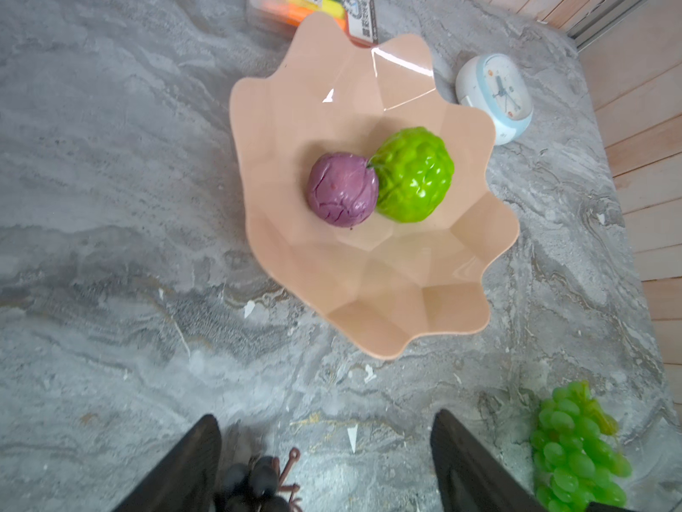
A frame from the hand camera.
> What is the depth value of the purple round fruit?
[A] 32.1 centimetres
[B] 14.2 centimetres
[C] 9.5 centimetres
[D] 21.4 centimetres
D
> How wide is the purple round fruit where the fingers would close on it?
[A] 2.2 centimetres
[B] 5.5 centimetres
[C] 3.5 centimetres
B
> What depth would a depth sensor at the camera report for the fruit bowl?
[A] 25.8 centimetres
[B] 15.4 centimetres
A
